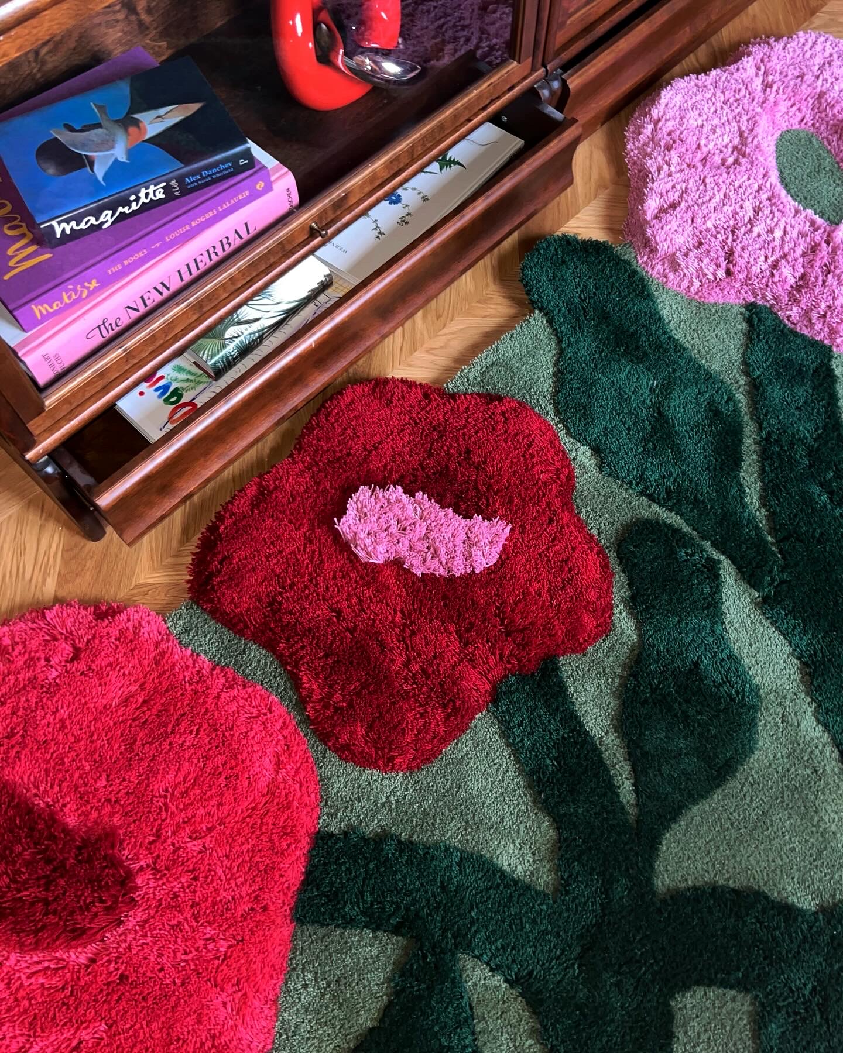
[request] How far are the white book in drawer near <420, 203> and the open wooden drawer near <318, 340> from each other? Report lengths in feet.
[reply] 0.8
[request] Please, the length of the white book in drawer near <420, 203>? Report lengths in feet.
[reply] 0.9
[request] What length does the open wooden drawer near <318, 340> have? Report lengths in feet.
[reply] 2.4
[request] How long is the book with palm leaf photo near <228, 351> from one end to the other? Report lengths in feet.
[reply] 1.0
